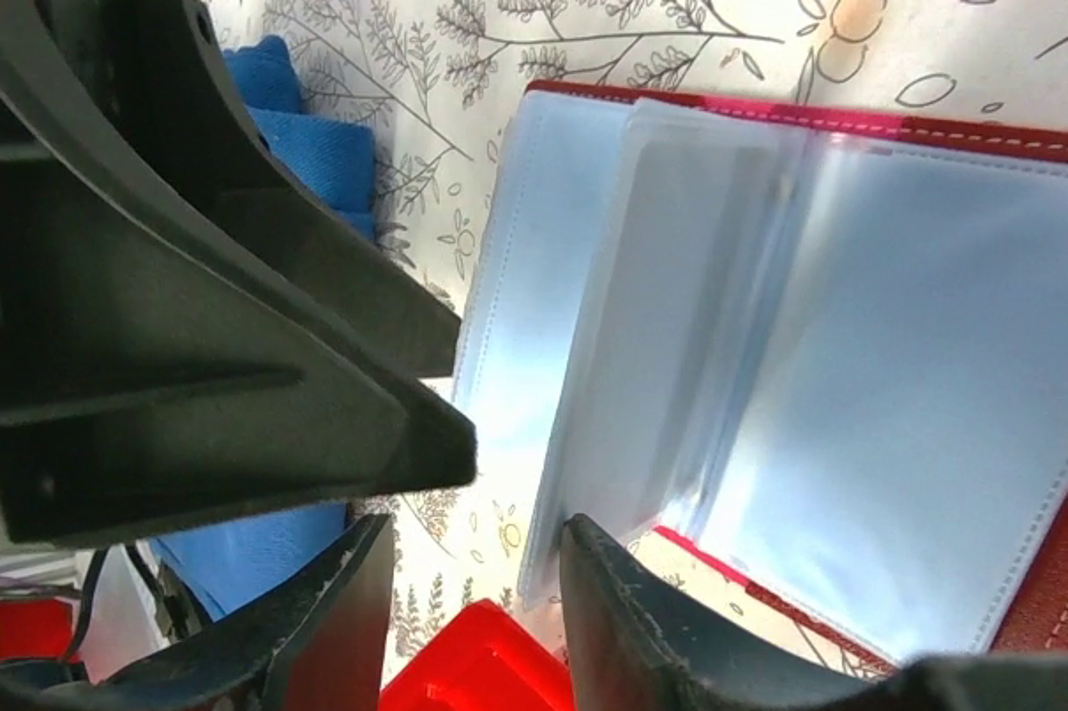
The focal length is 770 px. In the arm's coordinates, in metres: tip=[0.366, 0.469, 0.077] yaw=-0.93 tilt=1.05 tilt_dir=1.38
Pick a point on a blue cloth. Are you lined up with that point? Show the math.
Blue cloth: pixel (235, 556)
Where the gripper would land if it went straight down: (674, 474)
Error right in the picture ~ -0.206 m
Error up in the picture ~ -0.069 m
Picture right, in the arm's axes = (cos(yaw), sin(yaw)) = (cos(-0.93), sin(-0.93)) = (0.598, -0.802)
Picture up, in the arm's axes = (-sin(yaw), cos(yaw)) = (0.802, 0.598)
Move = error right * picture right + error up * picture up = -0.206 * (0.598, -0.802) + (-0.069) * (0.802, 0.598) = (-0.179, 0.124) m
Goal = tip + move = (0.366, 0.469) + (-0.179, 0.124) = (0.187, 0.593) m
Length of the move = sqrt((-0.179)**2 + 0.124**2) = 0.218 m
Lined up (within 0.02 m)? 0.218 >= 0.02, so no
